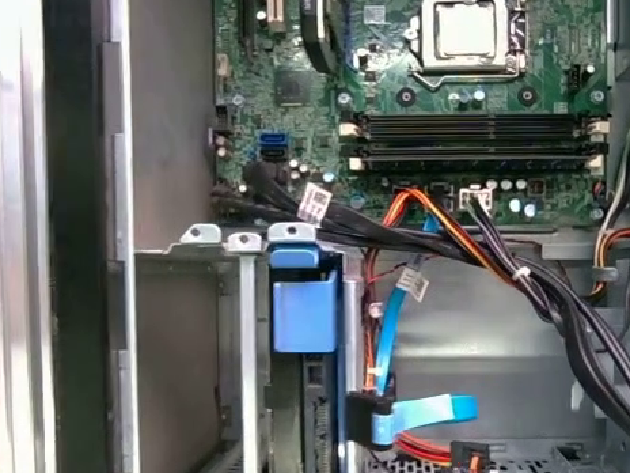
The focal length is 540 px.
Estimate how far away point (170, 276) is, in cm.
27.9
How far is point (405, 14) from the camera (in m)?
0.334
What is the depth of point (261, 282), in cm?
20.7
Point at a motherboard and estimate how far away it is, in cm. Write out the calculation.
Position in the image: (448, 78)
Edges: (216, 95), (607, 95)
Size in pixels = 607 − 216 = 391 px
Real size ≈ 24.4 cm
Depth = focal length × real size / size in pixels = 540 × 24.4 / 391 = 33.7 cm
